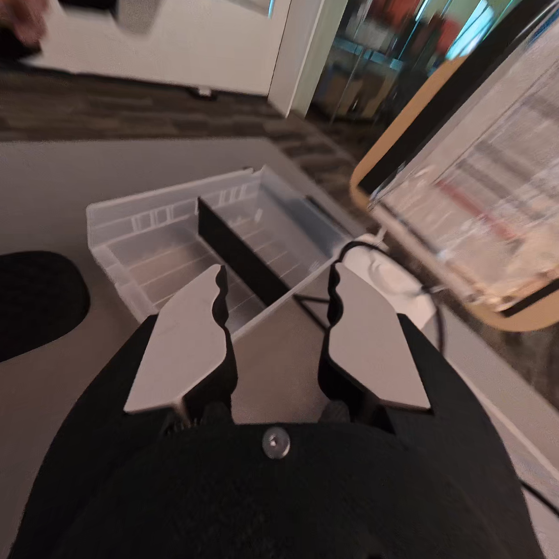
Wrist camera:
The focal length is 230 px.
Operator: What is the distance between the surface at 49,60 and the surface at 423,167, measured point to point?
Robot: 282.0 centimeters
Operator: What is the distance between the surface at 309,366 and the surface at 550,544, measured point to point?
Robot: 37.9 centimeters
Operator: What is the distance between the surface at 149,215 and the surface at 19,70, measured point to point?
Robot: 264.1 centimeters
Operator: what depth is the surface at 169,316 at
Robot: 9.0 centimeters
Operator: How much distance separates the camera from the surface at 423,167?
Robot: 34.7 centimeters
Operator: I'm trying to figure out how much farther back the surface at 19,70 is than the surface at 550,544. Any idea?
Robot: 140.3 centimeters
